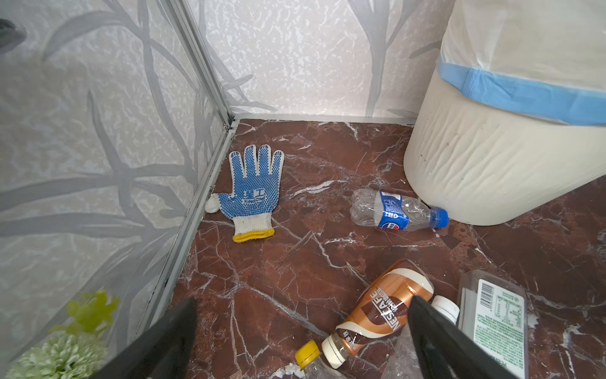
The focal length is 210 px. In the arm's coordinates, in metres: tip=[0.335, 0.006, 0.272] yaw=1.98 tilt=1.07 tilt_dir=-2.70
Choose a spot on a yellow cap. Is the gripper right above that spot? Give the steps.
Yellow cap: at (308, 353)
Spot straight below the gripper: (312, 335)
Gap right in the image ~ -0.006 m
Gap up in the image ~ -0.018 m
Image right, in the arm's axes = (cos(yaw), sin(yaw)) = (cos(1.98), sin(1.98)) = (-0.398, 0.917)
Image up, in the arm's axes = (-sin(yaw), cos(yaw)) = (-0.917, -0.398)
Move = gap right * image right + gap up * image up = -0.006 * (-0.398, 0.917) + (-0.018) * (-0.917, -0.398) = (0.019, 0.002) m
Target = tip + move = (0.335, 0.006) + (0.019, 0.002) = (0.354, 0.008) m
Distance to move = sqrt(0.019**2 + 0.002**2) = 0.019 m
Lined up (within 0.02 m)? 0.019 < 0.02, so yes
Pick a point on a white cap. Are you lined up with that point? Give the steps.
White cap: at (442, 304)
Spot straight below the gripper: (312, 335)
Gap right in the image ~ 0.174 m
Gap up in the image ~ 0.028 m
Image right, in the arm's axes = (cos(yaw), sin(yaw)) = (cos(1.98), sin(1.98)) = (-0.398, 0.917)
Image up, in the arm's axes = (-sin(yaw), cos(yaw)) = (-0.917, -0.398)
Move = gap right * image right + gap up * image up = 0.174 * (-0.398, 0.917) + 0.028 * (-0.917, -0.398) = (-0.095, 0.148) m
Target = tip + move = (0.335, 0.006) + (-0.095, 0.148) = (0.240, 0.154) m
Distance to move = sqrt((-0.095)**2 + 0.148**2) = 0.176 m
Lined up (within 0.02 m)? 0.176 >= 0.02, so no
